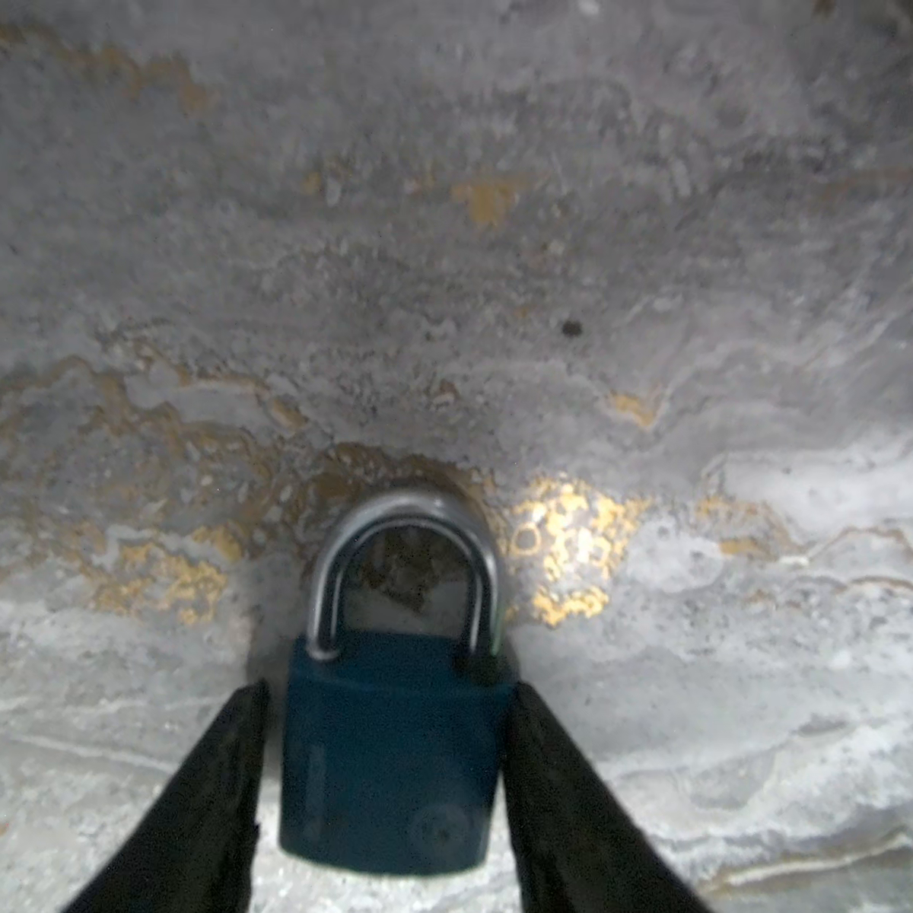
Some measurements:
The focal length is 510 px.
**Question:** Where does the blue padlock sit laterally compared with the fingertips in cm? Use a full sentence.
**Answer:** With respect to the gripper tips, the lateral displacement of the blue padlock is 0.2 centimetres to the right.

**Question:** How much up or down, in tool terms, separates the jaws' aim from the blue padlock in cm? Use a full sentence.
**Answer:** In the end effector frame, the vertical misalignment between the approach axis and the blue padlock is 1.5 centimetres up.

